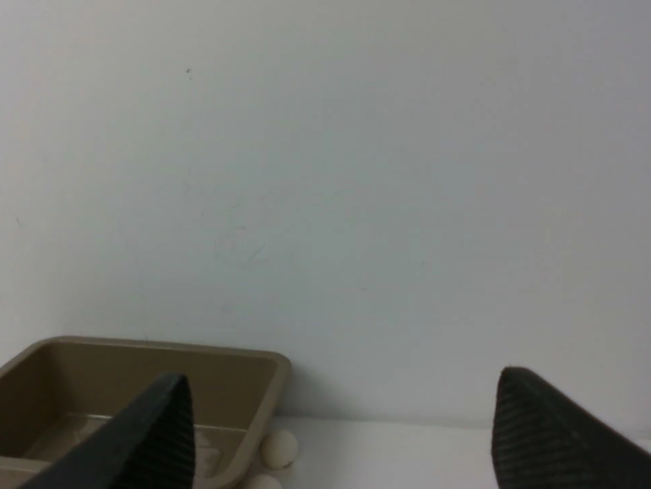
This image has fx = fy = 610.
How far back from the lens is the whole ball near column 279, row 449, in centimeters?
I'd say 63.9 cm.
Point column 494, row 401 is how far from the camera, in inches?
27.8 in, roughly.
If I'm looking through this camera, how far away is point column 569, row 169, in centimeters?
Estimated at 61.3 cm.
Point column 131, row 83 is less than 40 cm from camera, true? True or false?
false
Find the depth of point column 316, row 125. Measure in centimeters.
It's 61.9 cm away.
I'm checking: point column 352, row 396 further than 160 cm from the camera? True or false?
false
